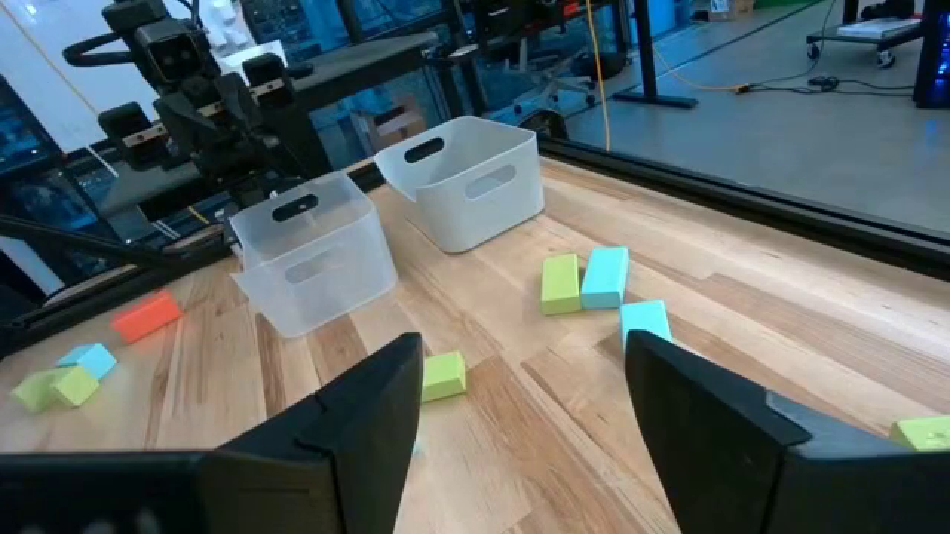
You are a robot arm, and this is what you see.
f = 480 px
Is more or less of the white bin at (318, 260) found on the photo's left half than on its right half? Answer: More
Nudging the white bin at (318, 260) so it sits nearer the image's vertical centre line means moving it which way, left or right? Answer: Right
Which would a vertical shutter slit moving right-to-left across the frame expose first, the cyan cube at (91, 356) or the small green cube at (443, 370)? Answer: The small green cube
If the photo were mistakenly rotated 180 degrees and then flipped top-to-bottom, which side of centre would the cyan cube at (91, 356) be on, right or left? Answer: Right
